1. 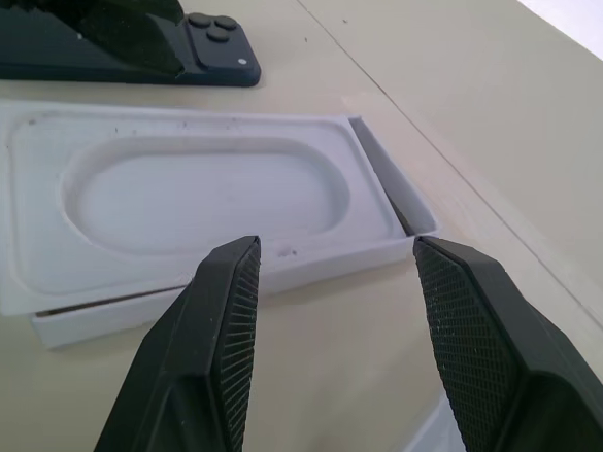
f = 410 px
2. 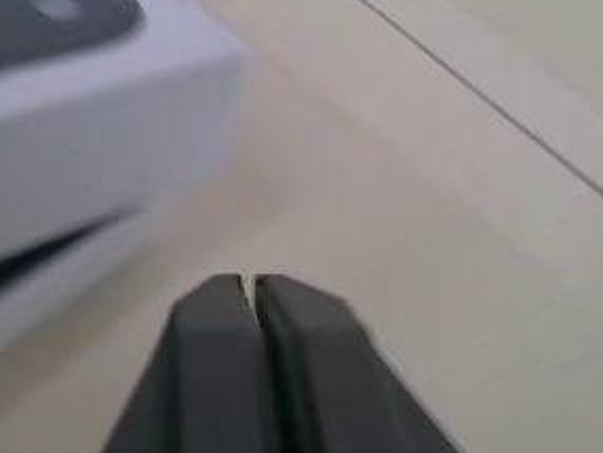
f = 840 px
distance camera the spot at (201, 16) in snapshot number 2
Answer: The spot at (201, 16) in snapshot number 2 has a depth from the camera of 14.4 centimetres.
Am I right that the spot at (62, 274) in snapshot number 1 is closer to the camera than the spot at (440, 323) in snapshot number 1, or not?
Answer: no
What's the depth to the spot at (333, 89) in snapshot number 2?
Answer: The range from the camera to the spot at (333, 89) in snapshot number 2 is 21.5 centimetres.
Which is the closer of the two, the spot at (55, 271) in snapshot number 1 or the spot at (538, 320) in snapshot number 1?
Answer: Of the spot at (55, 271) in snapshot number 1 and the spot at (538, 320) in snapshot number 1, nearest the camera position is the spot at (538, 320) in snapshot number 1.
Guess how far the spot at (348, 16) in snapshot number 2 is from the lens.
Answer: The spot at (348, 16) in snapshot number 2 sits 23.4 centimetres from the camera.
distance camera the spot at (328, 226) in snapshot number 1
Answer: The z-distance from the camera to the spot at (328, 226) in snapshot number 1 is 20.5 centimetres.
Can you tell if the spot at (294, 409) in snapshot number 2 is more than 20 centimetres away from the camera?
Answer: no
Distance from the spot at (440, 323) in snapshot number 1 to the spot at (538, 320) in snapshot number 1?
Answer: The estimated distance from the spot at (440, 323) in snapshot number 1 to the spot at (538, 320) in snapshot number 1 is 2.3 centimetres.
